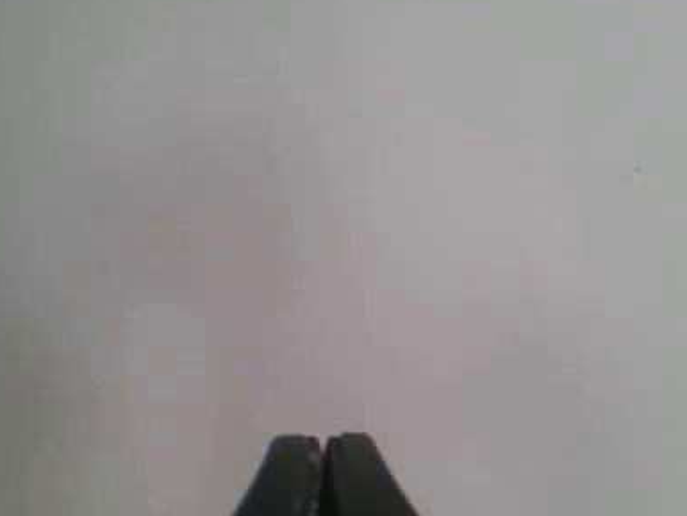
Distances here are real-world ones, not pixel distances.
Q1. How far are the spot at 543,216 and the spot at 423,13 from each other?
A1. 177 millimeters

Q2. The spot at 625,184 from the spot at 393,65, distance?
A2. 194 millimeters

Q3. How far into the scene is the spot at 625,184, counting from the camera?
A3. 640 millimeters

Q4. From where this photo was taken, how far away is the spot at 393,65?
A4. 682 millimeters

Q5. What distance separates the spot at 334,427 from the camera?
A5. 763 millimeters

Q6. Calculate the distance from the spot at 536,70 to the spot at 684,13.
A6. 102 millimeters

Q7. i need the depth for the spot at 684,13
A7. 601 millimeters

